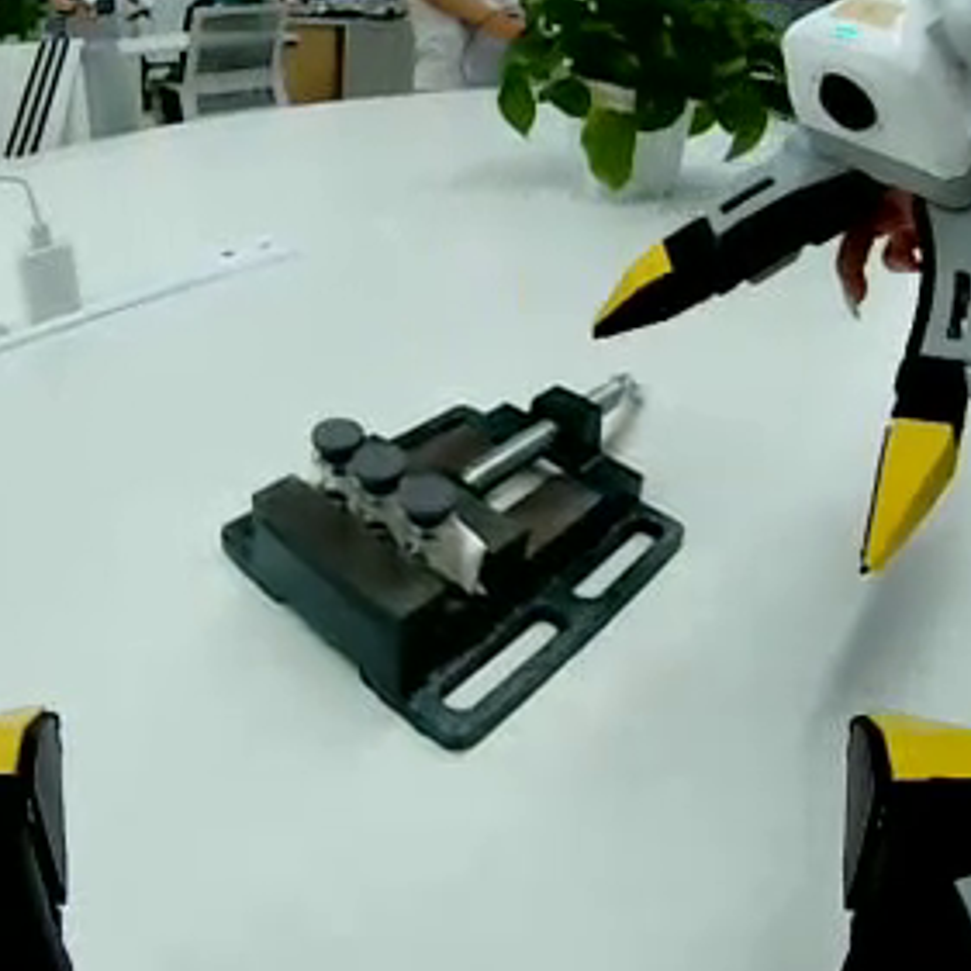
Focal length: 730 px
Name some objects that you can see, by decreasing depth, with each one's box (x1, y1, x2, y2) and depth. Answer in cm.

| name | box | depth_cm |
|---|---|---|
| white office chair | [176, 3, 290, 121] | 296.4 |
| white power adapter | [17, 221, 83, 328] | 43.6 |

